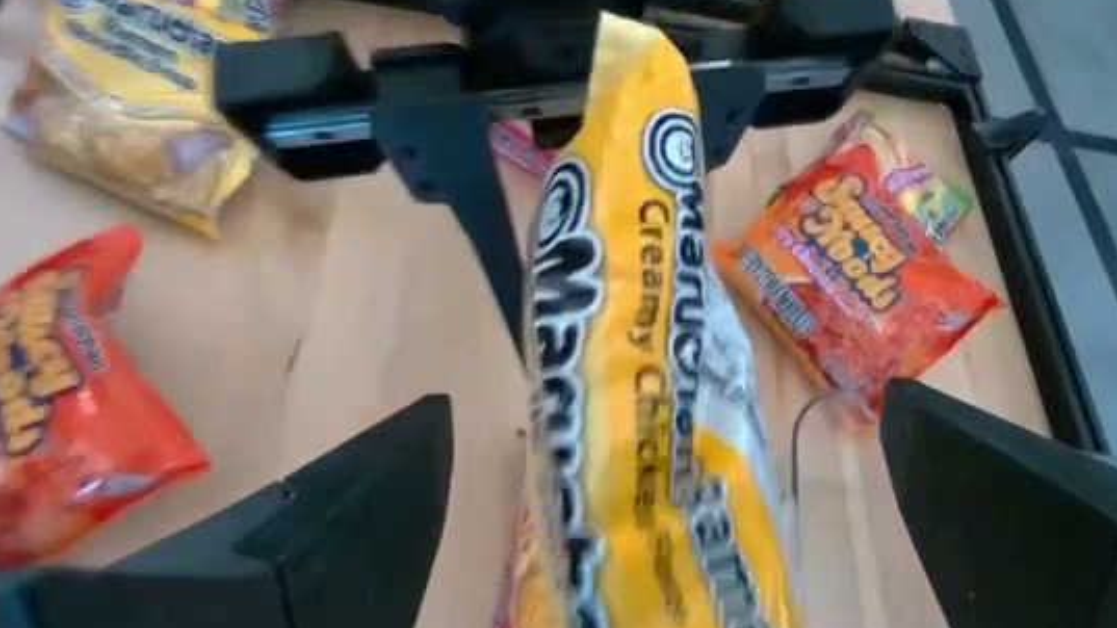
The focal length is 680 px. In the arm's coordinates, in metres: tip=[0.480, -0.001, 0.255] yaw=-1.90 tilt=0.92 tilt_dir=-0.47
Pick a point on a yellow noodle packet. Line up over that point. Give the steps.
Yellow noodle packet: pixel (645, 335)
Going straight down, the gripper lands at: (655, 426)
Offset right in the image: about -0.005 m
Offset up in the image: about 0.009 m
Image right, in the arm's axes = (cos(yaw), sin(yaw)) = (cos(-1.90), sin(-1.90)) = (-0.323, -0.946)
Image up, in the arm's axes = (-sin(yaw), cos(yaw)) = (0.946, -0.323)
Move = offset right * image right + offset up * image up = -0.005 * (-0.323, -0.946) + 0.009 * (0.946, -0.323) = (0.010, 0.002) m
Goal = tip + move = (0.480, -0.001) + (0.010, 0.002) = (0.490, 0.001) m
Distance to move = sqrt(0.010^2 + 0.002^2) = 0.010 m
Lined up already (within 0.02 m)? 0.010 < 0.02, so yes
